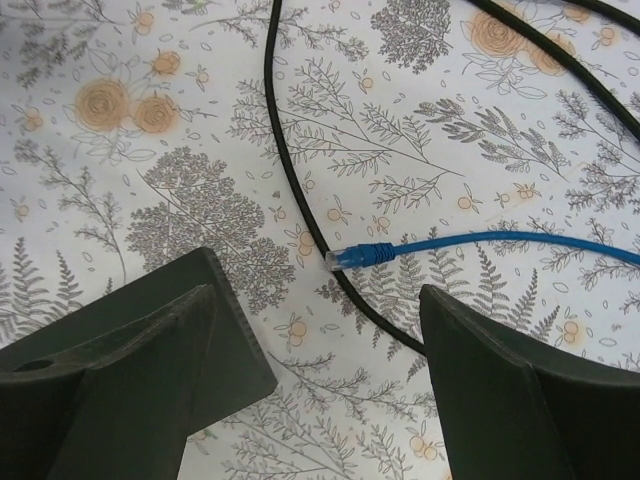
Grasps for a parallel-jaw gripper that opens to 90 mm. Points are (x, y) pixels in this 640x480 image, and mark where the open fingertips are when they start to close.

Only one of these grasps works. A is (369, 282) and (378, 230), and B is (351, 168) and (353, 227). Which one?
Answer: A

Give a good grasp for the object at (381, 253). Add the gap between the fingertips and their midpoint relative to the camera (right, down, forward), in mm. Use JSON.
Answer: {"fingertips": [[383, 224], [396, 277]], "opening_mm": 36, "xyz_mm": [46, 4, 257]}

